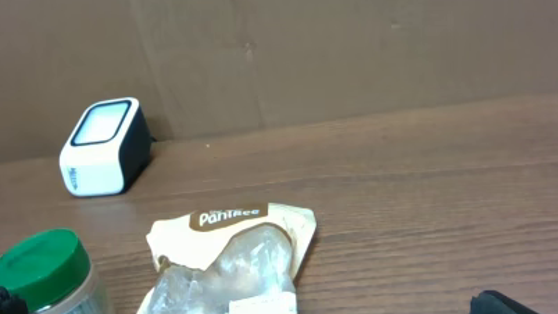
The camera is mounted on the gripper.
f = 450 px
[request] Estimate the scanner's real width, not how big it looks in the image. (in millimeters)
[reply] Around 119 mm.
[request] Camera distance of the scanner (millimeters)?
[reply] Around 562 mm.
